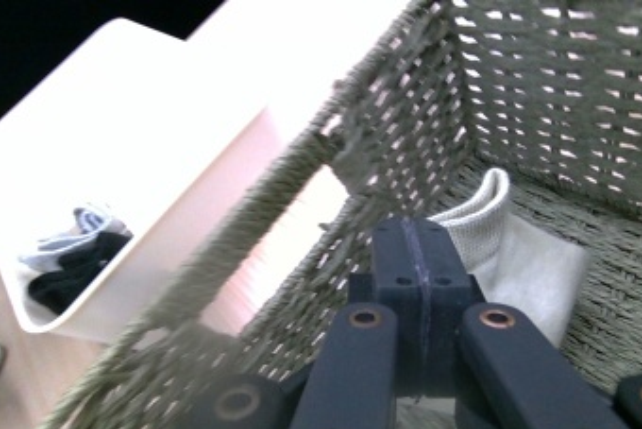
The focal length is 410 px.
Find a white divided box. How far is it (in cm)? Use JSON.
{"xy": [135, 133], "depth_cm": 39.2}
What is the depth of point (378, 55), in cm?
16.3
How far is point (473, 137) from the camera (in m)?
0.244
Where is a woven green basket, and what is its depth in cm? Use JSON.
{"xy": [601, 97], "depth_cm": 16.7}
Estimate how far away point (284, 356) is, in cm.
20.2
